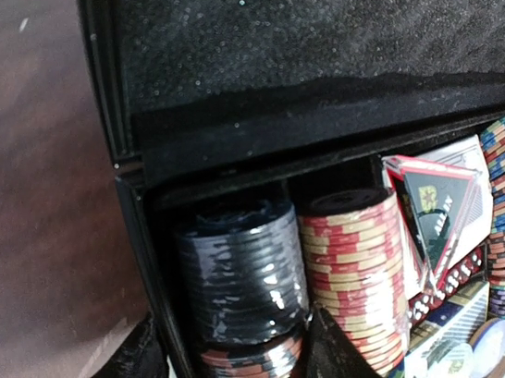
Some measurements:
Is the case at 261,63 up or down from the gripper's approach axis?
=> Up.
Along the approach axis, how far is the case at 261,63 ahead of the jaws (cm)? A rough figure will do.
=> 2 cm.
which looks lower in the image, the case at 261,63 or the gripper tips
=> The gripper tips.
